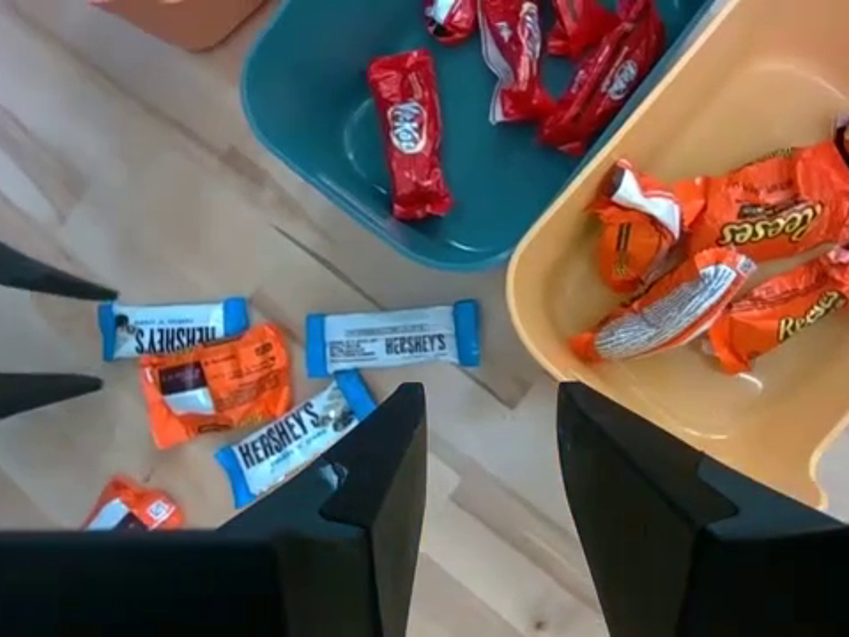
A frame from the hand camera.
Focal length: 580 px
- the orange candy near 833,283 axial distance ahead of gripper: 140 millimetres
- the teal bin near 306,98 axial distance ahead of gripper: 201 millimetres
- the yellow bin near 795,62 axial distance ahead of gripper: 197 millimetres
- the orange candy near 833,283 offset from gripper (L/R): right by 155 millimetres
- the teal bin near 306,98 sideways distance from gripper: left by 81 millimetres
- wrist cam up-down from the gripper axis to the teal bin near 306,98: up by 57 millimetres
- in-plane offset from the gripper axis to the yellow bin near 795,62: right by 151 millimetres / up by 73 millimetres
